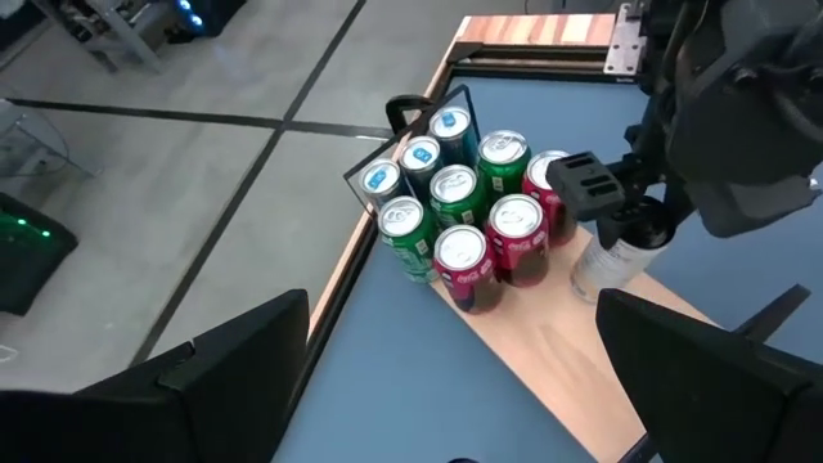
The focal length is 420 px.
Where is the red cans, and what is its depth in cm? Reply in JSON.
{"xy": [495, 245], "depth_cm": 45.5}
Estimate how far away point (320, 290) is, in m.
1.533
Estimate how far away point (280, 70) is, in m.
2.360
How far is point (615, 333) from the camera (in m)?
0.098
